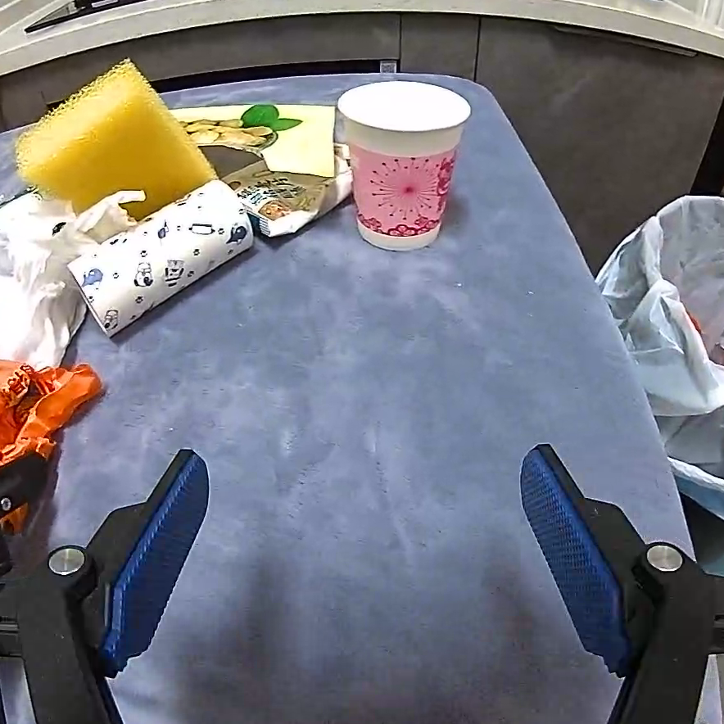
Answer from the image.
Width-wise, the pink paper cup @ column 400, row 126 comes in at 5.6cm.
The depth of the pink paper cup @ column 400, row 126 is 23.3cm.
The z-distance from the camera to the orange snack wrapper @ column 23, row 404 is 20.0cm.
